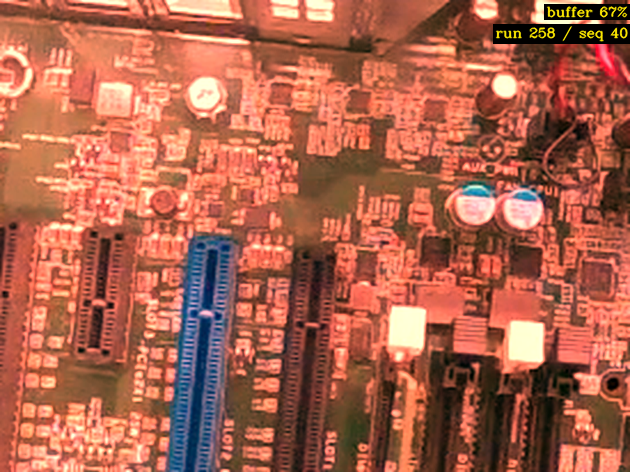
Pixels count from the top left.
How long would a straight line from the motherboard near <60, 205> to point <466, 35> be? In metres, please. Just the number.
0.089

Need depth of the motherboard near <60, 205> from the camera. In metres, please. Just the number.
0.185

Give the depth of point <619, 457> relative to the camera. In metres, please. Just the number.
0.180

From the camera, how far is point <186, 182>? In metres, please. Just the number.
0.186

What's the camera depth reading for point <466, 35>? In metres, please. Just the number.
0.186

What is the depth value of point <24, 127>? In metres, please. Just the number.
0.187

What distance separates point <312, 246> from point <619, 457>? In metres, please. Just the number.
0.076

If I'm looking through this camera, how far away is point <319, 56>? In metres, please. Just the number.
0.189

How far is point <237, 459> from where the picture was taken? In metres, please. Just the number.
0.179

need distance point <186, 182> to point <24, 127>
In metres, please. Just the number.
0.035

